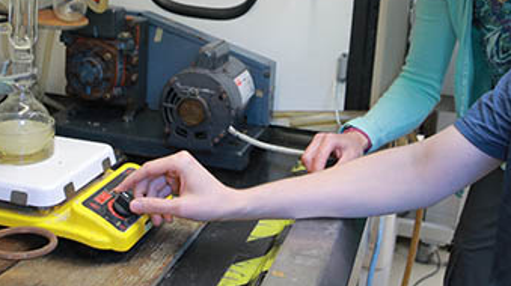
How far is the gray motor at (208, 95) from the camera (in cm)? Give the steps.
Endpoints: (168, 141), (246, 66)
True size ≈ 23.3 cm
Size in the image = sqrt((246 - 168)^2 + (141 - 66)^2) = 108 px
Focal length ≈ 710 px
Distance from the camera = focal length * true size / size in the image = 710 * 23.3 / 108 = 153.2 cm
